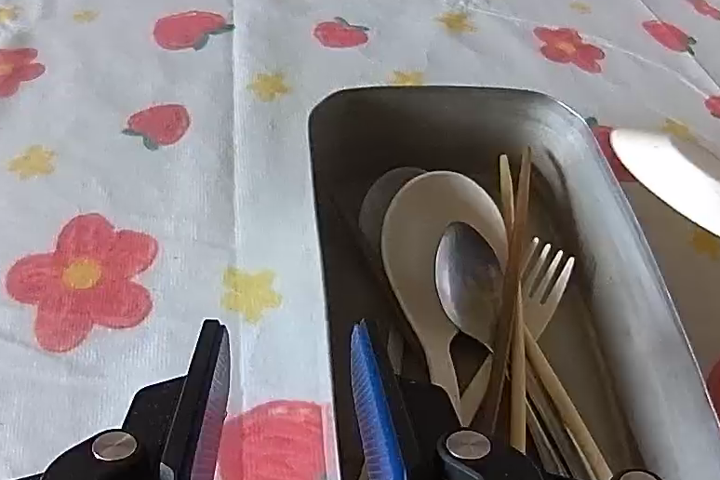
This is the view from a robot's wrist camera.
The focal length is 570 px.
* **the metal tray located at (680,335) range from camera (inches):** 6.0
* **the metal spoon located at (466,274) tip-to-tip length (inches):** 1.6
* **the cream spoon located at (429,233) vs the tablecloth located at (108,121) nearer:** cream spoon
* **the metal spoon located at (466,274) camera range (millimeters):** 202
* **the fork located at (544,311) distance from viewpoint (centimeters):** 21.1
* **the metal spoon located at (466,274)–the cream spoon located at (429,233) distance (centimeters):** 2.1
